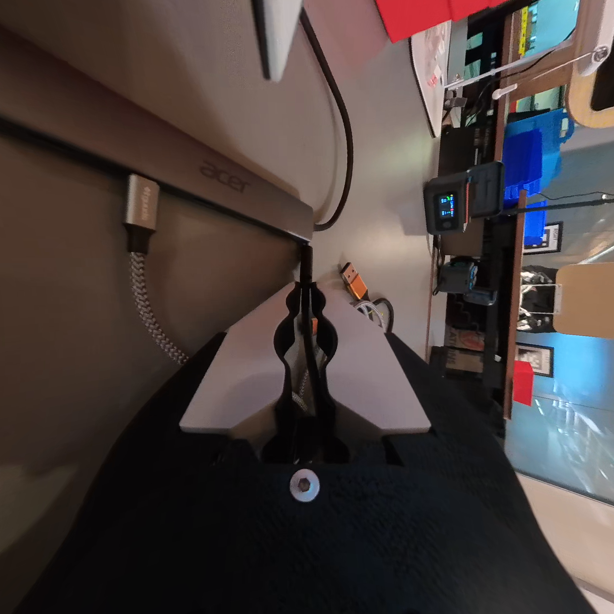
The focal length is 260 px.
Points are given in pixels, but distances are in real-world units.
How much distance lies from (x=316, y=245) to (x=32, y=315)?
5.36 inches

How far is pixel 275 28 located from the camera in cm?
6.0

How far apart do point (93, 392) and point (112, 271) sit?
0.038 metres

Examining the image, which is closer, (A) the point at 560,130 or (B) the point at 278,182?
(B) the point at 278,182

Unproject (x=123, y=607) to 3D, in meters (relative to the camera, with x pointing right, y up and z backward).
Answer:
(-0.027, -0.043, -0.037)

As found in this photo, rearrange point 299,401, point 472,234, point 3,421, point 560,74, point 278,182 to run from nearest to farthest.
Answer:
point 3,421, point 278,182, point 299,401, point 472,234, point 560,74

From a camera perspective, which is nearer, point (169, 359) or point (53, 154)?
point (53, 154)

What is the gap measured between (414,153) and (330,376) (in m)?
0.354

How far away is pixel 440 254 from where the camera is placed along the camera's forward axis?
485 mm

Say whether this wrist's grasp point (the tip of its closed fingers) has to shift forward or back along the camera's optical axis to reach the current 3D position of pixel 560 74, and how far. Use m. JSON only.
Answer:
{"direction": "forward", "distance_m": 1.761}

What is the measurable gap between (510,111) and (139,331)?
319.7cm

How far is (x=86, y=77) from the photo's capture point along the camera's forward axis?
0.233 feet

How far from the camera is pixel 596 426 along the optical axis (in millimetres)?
2729

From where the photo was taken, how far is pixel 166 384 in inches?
2.99

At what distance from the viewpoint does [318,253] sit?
0.173 m

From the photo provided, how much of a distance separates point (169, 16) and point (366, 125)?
0.543ft

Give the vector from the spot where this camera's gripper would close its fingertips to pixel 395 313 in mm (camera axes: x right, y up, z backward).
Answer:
(105, -21, -152)

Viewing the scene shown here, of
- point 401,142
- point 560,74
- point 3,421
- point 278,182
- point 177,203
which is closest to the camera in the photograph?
point 3,421

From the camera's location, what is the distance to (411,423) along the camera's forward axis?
65 millimetres

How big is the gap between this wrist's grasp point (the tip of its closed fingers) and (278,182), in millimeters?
57

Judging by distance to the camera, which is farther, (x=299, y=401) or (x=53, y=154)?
(x=299, y=401)

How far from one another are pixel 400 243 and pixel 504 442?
4077mm

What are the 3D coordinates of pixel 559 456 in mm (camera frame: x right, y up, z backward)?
(2841, -1684, -2895)

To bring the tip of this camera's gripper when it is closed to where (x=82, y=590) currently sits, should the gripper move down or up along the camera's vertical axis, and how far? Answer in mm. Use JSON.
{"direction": "down", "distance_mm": 56}

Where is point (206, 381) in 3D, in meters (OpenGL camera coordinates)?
(-0.030, -0.022, -0.077)

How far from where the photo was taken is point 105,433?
84 millimetres

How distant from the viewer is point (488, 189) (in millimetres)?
372
